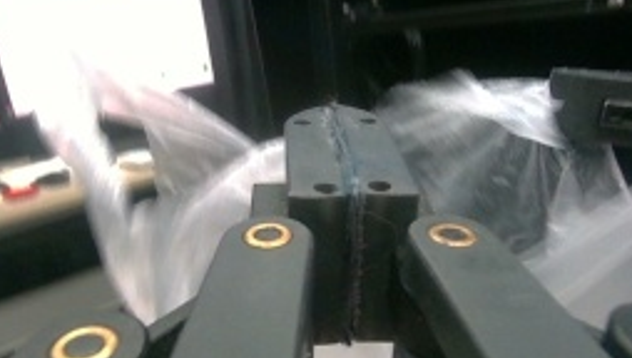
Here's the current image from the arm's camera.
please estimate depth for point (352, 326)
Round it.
About 10 centimeters.

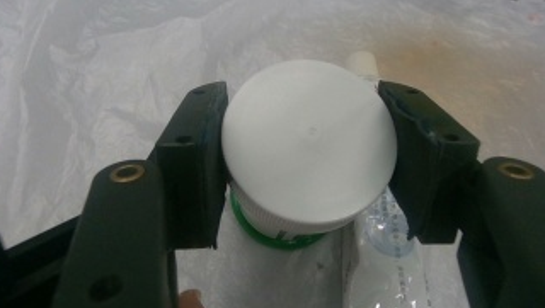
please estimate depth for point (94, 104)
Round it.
About 14 centimeters.

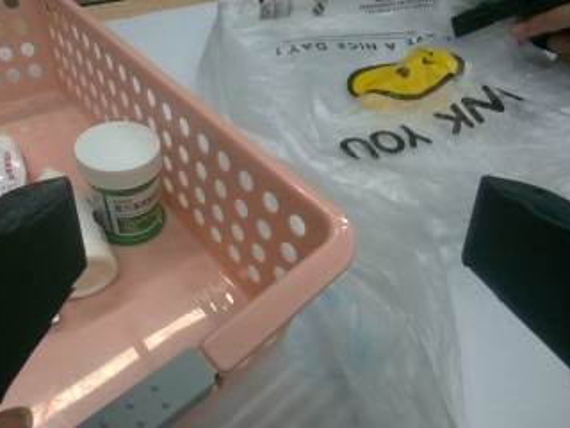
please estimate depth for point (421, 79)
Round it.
About 38 centimeters.

